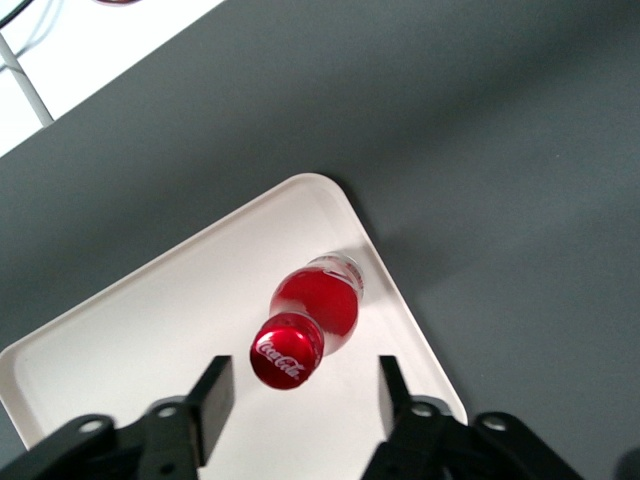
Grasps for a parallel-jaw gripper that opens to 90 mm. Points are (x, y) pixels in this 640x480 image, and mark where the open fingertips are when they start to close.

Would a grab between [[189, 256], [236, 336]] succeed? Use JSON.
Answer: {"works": false, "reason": "misses"}

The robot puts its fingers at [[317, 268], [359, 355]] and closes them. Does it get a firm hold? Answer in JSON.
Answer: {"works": false, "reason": "slips"}

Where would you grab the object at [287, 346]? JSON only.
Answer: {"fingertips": [[250, 307], [340, 364]]}

